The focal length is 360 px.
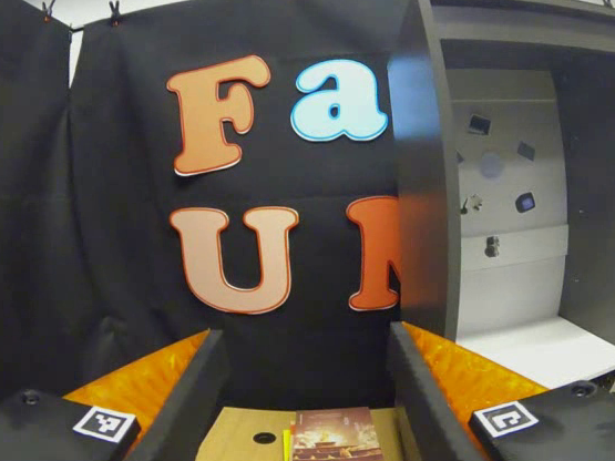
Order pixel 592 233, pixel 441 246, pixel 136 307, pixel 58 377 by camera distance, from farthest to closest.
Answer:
pixel 136 307
pixel 58 377
pixel 592 233
pixel 441 246

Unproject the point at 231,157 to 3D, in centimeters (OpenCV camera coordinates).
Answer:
(-18.9, -20.0, 84.0)

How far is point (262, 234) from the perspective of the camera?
0.85 m

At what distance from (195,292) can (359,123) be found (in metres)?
0.65

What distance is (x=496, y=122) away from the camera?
2.042 ft

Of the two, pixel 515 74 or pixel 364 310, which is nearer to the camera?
pixel 515 74

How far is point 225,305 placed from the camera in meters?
0.90

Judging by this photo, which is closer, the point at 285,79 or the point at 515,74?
the point at 515,74

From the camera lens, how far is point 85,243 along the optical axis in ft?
2.84

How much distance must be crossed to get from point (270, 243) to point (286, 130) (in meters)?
0.31

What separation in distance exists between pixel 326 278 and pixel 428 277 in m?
0.41

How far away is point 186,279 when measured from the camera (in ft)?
2.98

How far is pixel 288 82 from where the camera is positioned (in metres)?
0.81

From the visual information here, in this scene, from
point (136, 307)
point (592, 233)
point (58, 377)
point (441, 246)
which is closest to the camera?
point (441, 246)

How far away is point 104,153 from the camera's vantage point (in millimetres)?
858

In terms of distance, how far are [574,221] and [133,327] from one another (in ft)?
3.85

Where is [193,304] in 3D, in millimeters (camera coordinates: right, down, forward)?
(-308, 238, 922)

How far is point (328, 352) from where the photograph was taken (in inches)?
34.47

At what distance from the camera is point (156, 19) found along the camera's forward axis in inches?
31.98

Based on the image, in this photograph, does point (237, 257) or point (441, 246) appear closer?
point (441, 246)

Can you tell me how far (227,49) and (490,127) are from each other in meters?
0.70

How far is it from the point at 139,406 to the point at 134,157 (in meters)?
0.94

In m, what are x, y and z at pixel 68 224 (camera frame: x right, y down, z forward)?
(-0.655, 0.010, 0.818)
